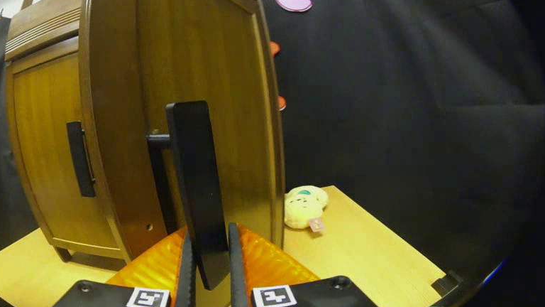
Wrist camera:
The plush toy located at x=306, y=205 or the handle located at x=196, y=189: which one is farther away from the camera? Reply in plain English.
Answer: Farther: the plush toy
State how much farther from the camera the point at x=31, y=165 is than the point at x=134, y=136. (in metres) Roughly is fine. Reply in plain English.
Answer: The point at x=31, y=165 sits 0.14 meters further back.
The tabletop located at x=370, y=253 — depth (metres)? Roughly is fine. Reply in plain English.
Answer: It's about 0.50 meters away.
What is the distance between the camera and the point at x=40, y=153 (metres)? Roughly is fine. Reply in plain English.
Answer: Somewhere near 0.26 meters.
